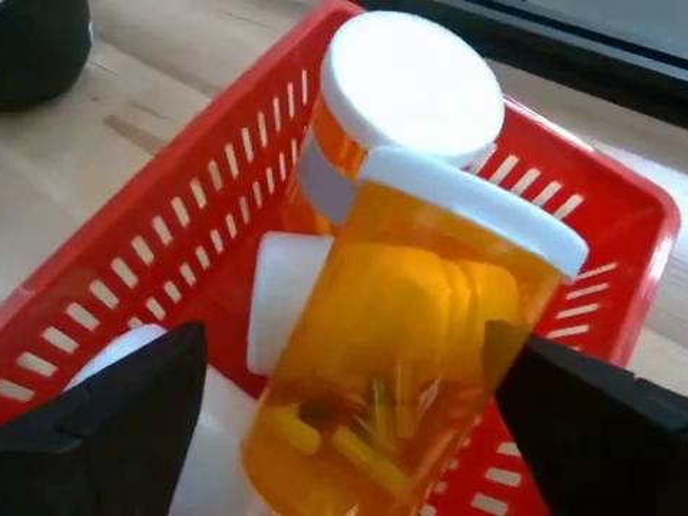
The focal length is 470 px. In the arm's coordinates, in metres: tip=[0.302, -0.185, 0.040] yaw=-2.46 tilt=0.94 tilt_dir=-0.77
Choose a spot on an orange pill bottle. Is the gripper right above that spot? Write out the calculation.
Orange pill bottle: at (400, 344)
Where the gripper would land: (355, 336)
Error right in the image ≈ 0.009 m
Error up in the image ≈ -0.013 m
Image right, in the arm's axes = (cos(yaw), sin(yaw)) = (cos(-2.46), sin(-2.46)) = (-0.777, -0.630)
Image up, in the arm's axes = (-sin(yaw), cos(yaw)) = (0.630, -0.777)
Move = error right × image right + error up × image up = 0.009 × (-0.777, -0.630) + (-0.013) × (0.630, -0.777) = (-0.015, 0.004) m
Goal = tip + move = (0.302, -0.185) + (-0.015, 0.004) = (0.287, -0.181) m
Length of the move = √((-0.015)² + 0.004²) = 0.016 m
Lined up (within 0.02 m)? 0.016 < 0.02, so yes
